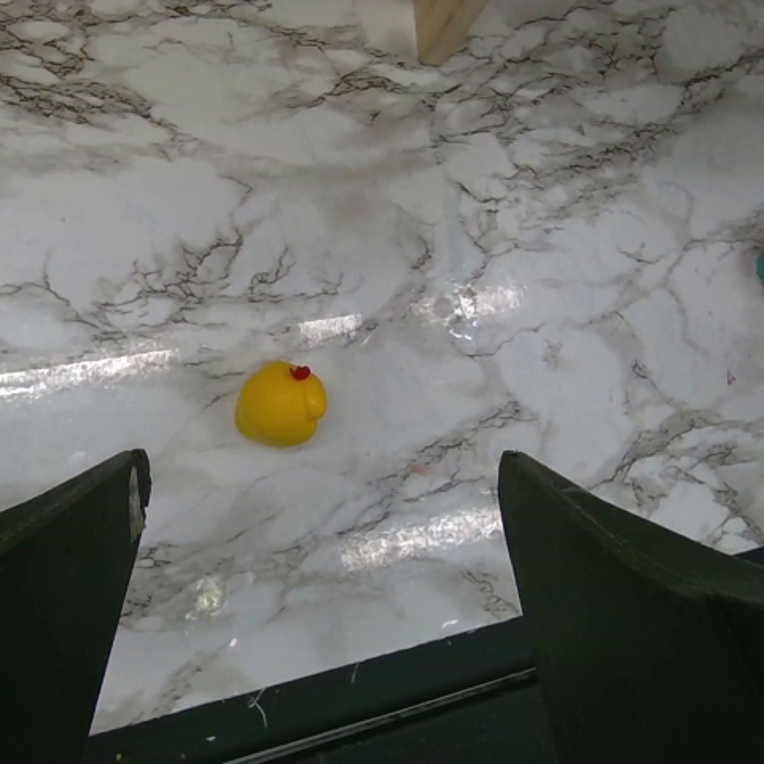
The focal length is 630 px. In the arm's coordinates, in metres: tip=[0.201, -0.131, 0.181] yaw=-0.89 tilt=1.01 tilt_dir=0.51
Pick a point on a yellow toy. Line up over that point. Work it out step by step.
Yellow toy: pixel (282, 405)
Where the gripper would land: (243, 464)
Gap right in the picture ≈ 0.011 m
Gap up in the picture ≈ 0.026 m
Picture right, in the arm's axes = (cos(yaw), sin(yaw)) = (cos(-0.89), sin(-0.89)) = (0.629, -0.777)
Picture up, in the arm's axes = (-sin(yaw), cos(yaw)) = (0.777, 0.629)
Move = gap right × picture right + gap up × picture up = 0.011 × (0.629, -0.777) + 0.026 × (0.777, 0.629) = (0.027, 0.008) m
New position = tip + move = (0.201, -0.131) + (0.027, 0.008) = (0.228, -0.123) m
Distance to move = √(0.027² + 0.008²) = 0.028 m
Lined up already (within 0.02 m)? 0.028 ≥ 0.02, so no
